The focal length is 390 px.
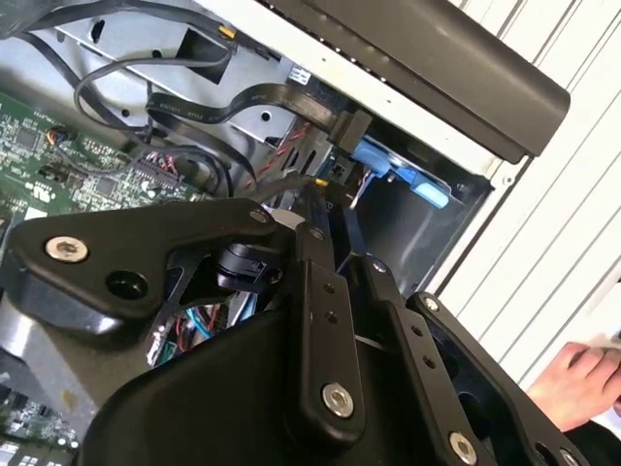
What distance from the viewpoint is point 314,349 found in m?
0.074

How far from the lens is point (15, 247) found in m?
0.064

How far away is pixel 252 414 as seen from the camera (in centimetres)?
6.5

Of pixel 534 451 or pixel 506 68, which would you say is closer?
pixel 534 451

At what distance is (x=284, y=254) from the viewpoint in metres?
0.114

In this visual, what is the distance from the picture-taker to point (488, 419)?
92 mm

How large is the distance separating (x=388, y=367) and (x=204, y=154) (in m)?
0.234

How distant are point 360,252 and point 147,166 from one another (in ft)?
0.684

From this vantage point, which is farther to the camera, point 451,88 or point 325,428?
point 451,88

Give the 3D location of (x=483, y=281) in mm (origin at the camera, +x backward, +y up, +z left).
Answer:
(-366, -48, -167)

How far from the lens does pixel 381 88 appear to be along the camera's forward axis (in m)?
0.141

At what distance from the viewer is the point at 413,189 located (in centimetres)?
16.6

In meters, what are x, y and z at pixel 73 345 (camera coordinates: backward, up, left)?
(-0.065, -0.019, 0.040)

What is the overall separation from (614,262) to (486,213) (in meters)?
0.314

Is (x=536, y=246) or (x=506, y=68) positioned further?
(x=536, y=246)

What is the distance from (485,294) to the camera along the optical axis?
370mm

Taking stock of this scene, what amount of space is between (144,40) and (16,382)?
173 mm
